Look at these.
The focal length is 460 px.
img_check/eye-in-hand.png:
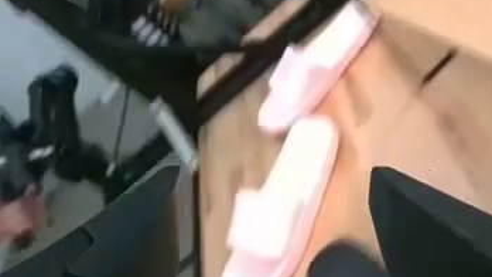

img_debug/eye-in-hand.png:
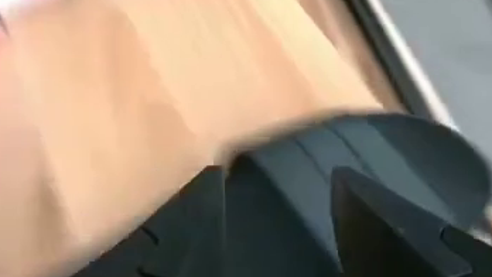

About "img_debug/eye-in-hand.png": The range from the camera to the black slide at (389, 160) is 21.5cm.
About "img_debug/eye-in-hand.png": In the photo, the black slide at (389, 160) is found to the right of the gripper.
